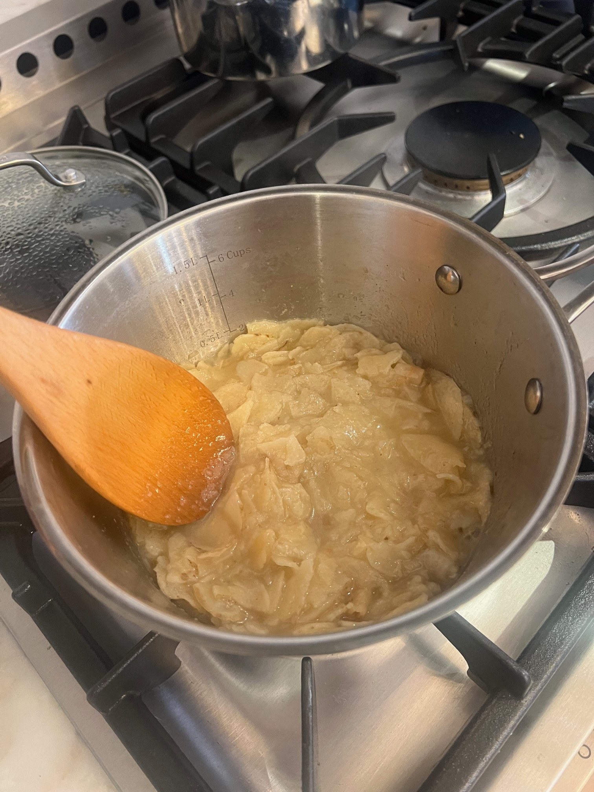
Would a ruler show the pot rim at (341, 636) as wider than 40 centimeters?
No

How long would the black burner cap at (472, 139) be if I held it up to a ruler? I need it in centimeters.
In real life, the black burner cap at (472, 139) is about 8.0 centimeters long.

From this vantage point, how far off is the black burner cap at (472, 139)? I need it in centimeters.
The distance between the lens and the black burner cap at (472, 139) is 52.6 centimeters.

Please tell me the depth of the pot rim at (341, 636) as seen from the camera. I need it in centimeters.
The estimated depth of the pot rim at (341, 636) from the camera is 31.1 centimeters.

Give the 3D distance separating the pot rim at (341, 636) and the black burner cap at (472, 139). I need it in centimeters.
distance from the pot rim at (341, 636) to the black burner cap at (472, 139) is roughly 33.3 centimeters

